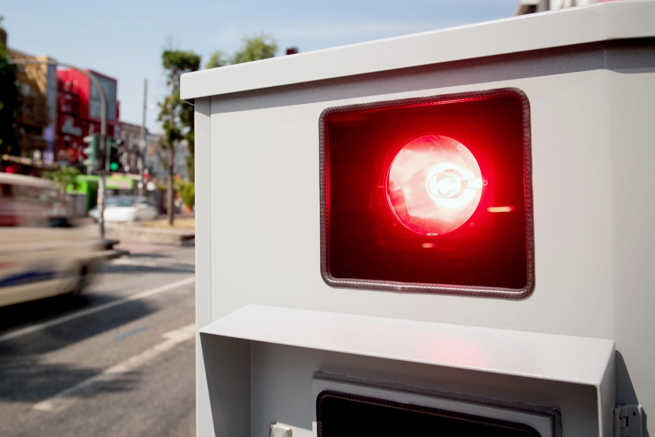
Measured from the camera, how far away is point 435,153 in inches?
46.3

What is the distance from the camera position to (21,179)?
6344 millimetres

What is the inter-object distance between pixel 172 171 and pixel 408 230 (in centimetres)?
2208

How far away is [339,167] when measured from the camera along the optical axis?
1.23 meters

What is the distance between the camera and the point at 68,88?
4422cm

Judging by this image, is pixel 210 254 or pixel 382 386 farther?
pixel 210 254

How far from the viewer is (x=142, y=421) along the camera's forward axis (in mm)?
3596

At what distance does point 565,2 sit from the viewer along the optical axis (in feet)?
6.64

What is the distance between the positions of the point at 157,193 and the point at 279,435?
4387cm

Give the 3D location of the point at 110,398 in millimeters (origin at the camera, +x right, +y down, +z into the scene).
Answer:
(-1833, 1521, 4004)

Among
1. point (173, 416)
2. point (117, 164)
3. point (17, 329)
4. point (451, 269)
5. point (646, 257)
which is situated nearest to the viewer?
point (646, 257)

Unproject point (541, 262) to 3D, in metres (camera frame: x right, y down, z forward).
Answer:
(0.46, 0.09, 1.01)

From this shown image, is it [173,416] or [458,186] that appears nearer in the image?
[458,186]

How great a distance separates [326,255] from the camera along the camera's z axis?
1222 mm

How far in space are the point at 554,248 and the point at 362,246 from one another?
1.47 ft

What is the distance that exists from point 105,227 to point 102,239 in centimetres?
899

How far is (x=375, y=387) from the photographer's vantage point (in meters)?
1.16

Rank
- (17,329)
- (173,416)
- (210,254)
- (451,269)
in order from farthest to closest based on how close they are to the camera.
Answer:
(17,329)
(173,416)
(210,254)
(451,269)

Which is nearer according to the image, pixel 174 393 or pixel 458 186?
pixel 458 186

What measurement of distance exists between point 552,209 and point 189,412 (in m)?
3.57

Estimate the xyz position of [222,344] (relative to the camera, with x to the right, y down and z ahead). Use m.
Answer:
(-0.28, 0.34, 1.29)

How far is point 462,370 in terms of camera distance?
109 cm

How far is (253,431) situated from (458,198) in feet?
2.87
